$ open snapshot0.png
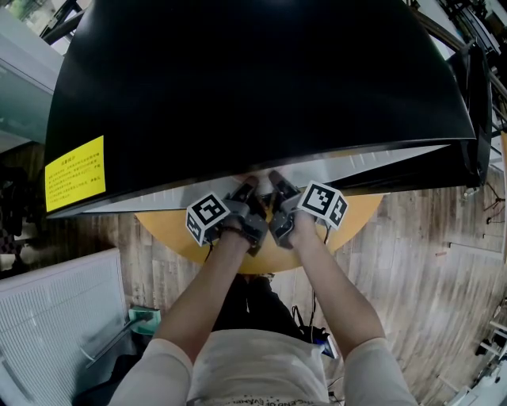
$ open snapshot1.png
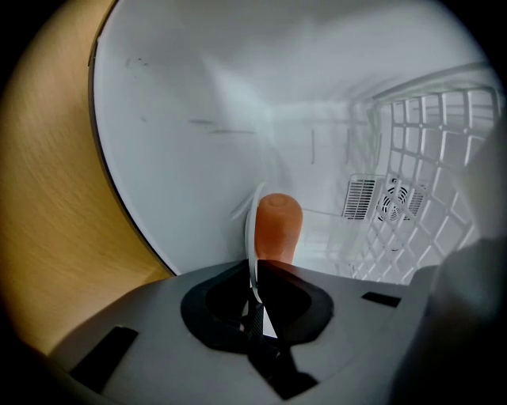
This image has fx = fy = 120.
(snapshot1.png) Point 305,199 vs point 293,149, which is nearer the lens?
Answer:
point 293,149
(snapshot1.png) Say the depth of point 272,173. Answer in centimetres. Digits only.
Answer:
20.8
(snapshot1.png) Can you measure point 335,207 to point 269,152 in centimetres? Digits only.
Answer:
16.9
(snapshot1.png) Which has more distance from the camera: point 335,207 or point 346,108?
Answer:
point 335,207
